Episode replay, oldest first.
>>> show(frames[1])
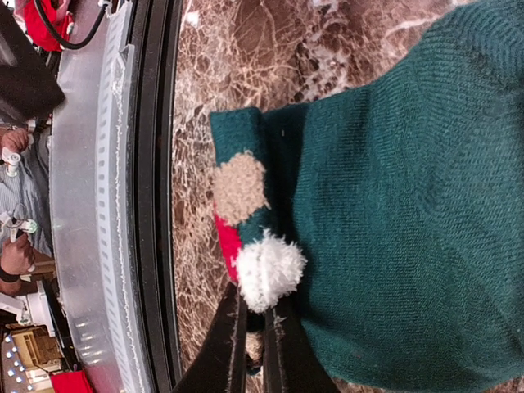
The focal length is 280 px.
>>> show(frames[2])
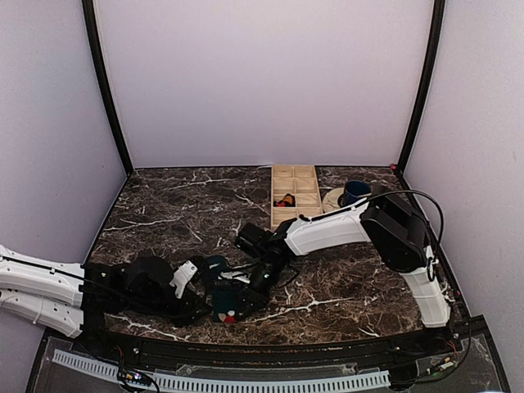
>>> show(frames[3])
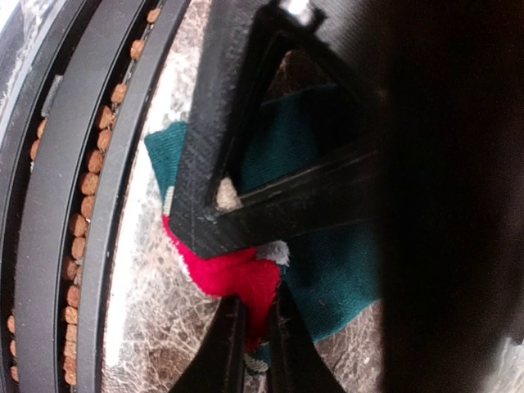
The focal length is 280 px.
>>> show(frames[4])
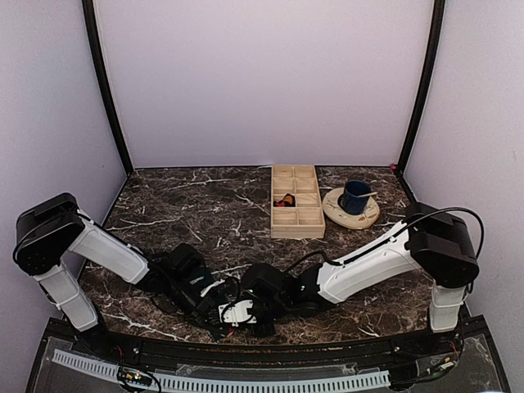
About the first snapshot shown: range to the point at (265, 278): 0.070m
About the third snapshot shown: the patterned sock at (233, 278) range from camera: 0.075m
